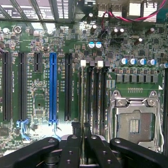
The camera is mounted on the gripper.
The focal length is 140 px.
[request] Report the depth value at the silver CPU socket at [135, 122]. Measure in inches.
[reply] 7.9 inches
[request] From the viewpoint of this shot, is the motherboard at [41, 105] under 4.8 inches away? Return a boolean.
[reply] false
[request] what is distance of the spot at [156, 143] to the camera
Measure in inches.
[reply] 8.0 inches
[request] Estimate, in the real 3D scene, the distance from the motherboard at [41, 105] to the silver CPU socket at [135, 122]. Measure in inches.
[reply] 5.3 inches
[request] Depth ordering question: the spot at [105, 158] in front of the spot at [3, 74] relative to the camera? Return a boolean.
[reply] true
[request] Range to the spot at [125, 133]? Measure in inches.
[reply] 7.8 inches
